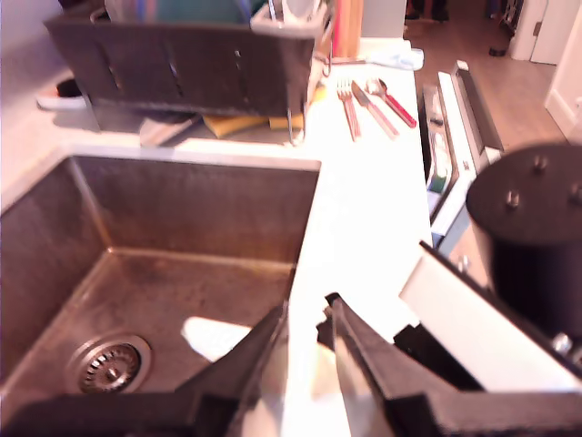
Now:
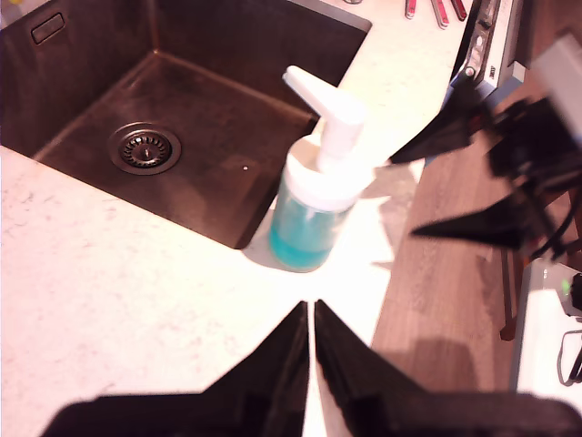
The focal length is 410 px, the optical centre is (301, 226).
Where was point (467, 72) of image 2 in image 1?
[440, 172]
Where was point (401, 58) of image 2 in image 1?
[365, 185]
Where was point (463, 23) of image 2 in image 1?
[416, 129]
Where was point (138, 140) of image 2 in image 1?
[102, 359]
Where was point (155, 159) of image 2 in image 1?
[123, 377]
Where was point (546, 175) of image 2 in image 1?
out of view
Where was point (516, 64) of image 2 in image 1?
[487, 149]
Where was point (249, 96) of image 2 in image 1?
[219, 265]
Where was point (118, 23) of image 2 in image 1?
[57, 239]
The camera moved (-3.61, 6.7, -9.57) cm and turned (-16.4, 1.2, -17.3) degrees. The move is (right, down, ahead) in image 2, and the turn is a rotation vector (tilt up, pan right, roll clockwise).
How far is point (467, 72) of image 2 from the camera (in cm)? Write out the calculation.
Match in image 1: (440, 172)
Lens distortion: small
Corrected for the turn = (440, 172) rotated by (16.4, -1.2, 17.3) degrees = (468, 94)
Disparity in y = 94 − 72 = 22 px
Pixels from centre = 94 − 226 = -132 px
Depth = (focal length × move down − pixels from centre × move ahead) / disparity = (410 × 6.7 − (-132) × (-9.57)) / 22 = (2747 − 1263.24) / 22 = 1483.76 / 22 = 67.4 cm
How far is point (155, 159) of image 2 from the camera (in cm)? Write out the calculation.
Match in image 1: (123, 377)
Lens distortion: small
Corrected for the turn = (123, 377) rotated by (16.4, -1.2, 17.3) degrees = (102, 198)
Disparity in x = 102 − 155 = -53 px
Pixels from centre = 102 − 301 = -199 px
Depth = (focal length × move right − pixels from centre × move ahead) / disparity = (410 × (-3.61) − (-199) × (-9.57)) / (-53) = (-1480.1 − 1904.43) / (-53) = -3384.53 / (-53) = 63.9 cm
